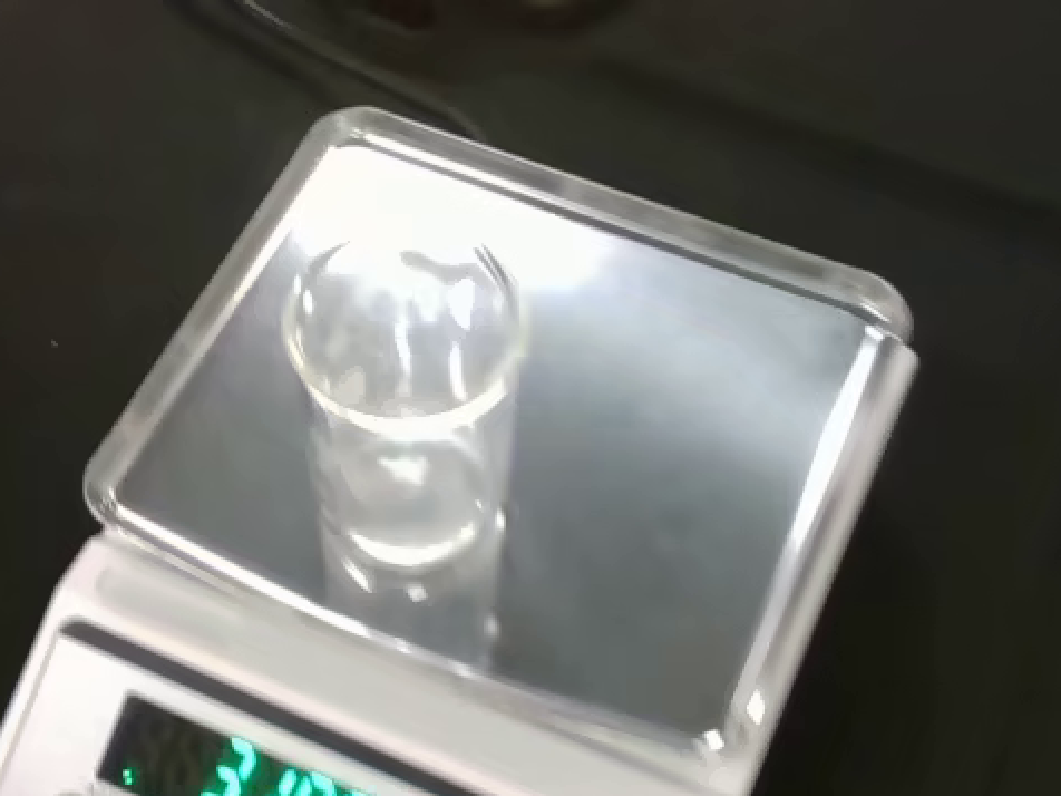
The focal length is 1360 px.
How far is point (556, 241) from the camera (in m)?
0.404
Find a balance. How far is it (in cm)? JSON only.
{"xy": [480, 489], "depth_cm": 36.1}
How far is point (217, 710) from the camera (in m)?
0.358
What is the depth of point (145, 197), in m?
0.497
